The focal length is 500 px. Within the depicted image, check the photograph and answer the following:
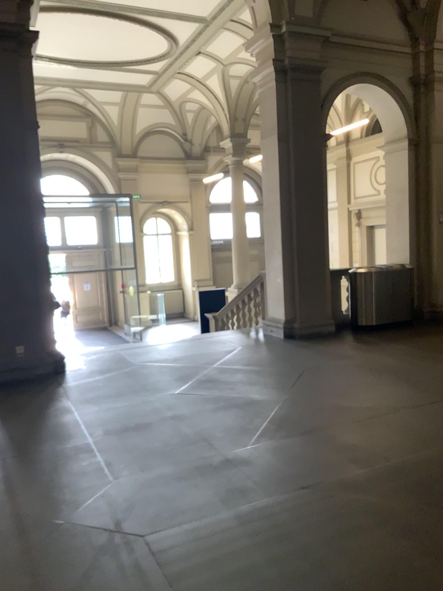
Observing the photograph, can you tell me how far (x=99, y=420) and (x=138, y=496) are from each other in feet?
4.99

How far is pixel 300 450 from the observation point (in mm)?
3600

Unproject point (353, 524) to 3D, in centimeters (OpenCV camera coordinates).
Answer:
(71, 125, 263)

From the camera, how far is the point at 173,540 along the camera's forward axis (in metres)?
2.58

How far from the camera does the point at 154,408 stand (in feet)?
15.5

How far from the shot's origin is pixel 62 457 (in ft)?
12.1

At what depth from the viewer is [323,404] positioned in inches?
179

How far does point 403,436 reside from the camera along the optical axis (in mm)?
3734

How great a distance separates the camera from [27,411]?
4.79 m

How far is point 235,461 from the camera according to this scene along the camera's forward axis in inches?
137

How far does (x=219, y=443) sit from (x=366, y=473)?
114cm

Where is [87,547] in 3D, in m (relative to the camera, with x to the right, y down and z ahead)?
(-0.69, 1.34, 2.57)

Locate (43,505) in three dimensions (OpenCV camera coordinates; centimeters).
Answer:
(-107, 131, 299)

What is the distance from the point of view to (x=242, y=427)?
4129mm

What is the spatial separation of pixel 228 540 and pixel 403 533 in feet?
2.95
